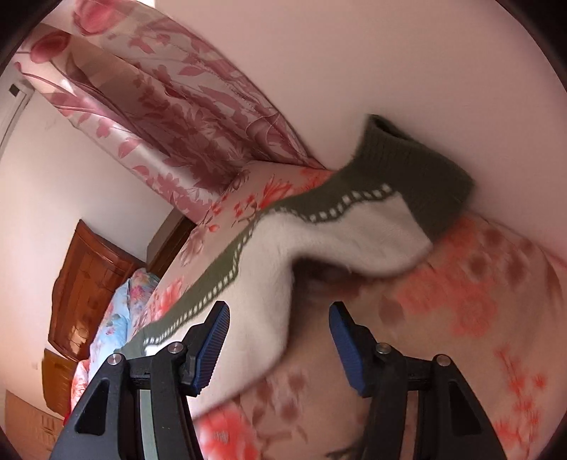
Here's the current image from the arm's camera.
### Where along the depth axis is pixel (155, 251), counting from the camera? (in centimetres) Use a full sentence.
The camera sees pixel (155, 251) at a depth of 125.3 cm.

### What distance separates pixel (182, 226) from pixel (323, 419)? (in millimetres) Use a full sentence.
The real-world distance between pixel (182, 226) and pixel (323, 419) is approximately 1267 mm.

